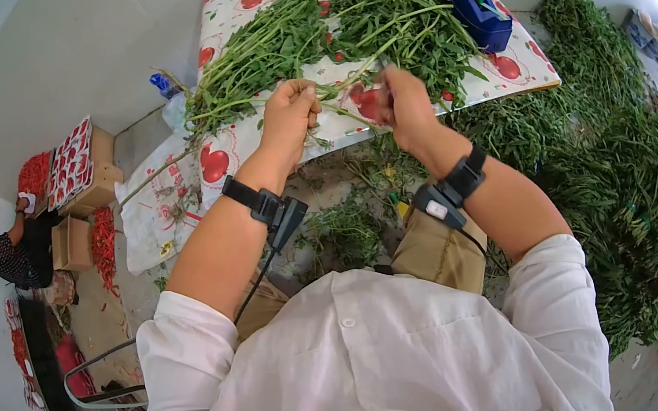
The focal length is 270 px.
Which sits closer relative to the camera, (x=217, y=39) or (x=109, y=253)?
(x=217, y=39)

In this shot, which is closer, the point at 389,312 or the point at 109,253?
the point at 389,312

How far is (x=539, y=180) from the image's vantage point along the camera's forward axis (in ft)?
2.417

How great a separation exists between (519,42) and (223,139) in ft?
2.189

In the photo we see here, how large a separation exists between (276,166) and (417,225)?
0.959ft

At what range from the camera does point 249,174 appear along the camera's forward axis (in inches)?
11.70

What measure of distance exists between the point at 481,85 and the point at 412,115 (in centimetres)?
24.4

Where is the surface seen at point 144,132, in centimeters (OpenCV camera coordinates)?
(-105.7, -40.4, 123.9)

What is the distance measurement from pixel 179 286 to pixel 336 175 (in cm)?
77.6

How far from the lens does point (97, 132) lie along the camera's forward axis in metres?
1.086

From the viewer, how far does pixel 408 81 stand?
29.0cm

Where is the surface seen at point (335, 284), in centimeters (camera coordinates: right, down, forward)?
(0.8, 10.0, 33.1)

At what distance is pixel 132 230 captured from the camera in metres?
1.013

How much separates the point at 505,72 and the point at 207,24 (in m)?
0.735

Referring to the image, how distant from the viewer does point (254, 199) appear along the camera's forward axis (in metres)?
0.294

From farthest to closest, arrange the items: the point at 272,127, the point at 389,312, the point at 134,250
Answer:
the point at 134,250
the point at 272,127
the point at 389,312

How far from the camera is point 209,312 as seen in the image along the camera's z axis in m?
0.243

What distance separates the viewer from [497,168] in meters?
0.263

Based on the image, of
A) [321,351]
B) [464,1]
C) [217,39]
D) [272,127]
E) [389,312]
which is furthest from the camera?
[217,39]

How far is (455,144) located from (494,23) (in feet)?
0.987

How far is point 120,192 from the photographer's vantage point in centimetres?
106.8

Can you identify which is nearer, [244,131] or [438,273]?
[438,273]

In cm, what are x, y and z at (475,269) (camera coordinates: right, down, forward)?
(25.0, 11.1, 40.4)
